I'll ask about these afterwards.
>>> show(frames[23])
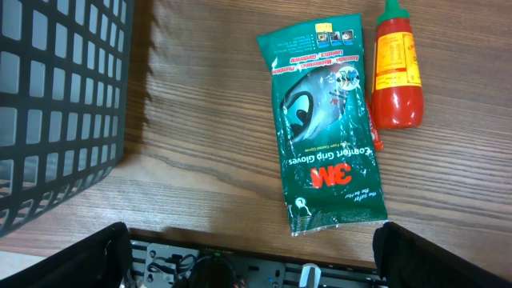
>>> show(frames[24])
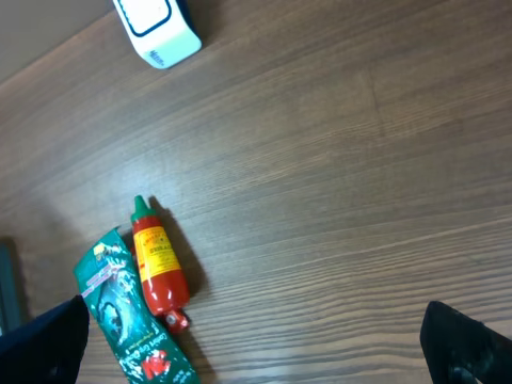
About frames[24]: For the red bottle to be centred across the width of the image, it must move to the right.
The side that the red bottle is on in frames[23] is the right.
